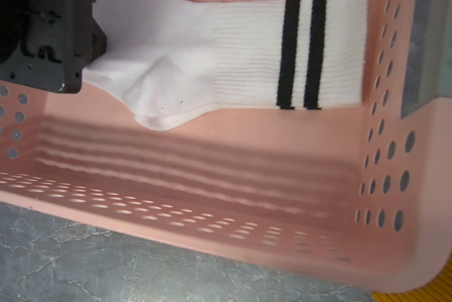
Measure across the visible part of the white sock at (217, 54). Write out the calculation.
Physical size ≈ 19.9 cm
Edges: (107, 50), (364, 60)
Size in pixels = sqrt((364 - 107)^2 + (60 - 50)^2) = 257 px
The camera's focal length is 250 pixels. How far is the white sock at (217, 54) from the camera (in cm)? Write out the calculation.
Distance = focal length * physical size / size in pixels = 250 * 19.9 / 257 = 19.4 cm
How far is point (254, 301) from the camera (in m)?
0.180
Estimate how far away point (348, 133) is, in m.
0.172
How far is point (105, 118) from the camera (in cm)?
22.0
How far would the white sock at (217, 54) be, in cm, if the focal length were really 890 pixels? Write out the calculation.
Distance = focal length * physical size / size in pixels = 890 * 19.9 / 257 = 68.9 cm
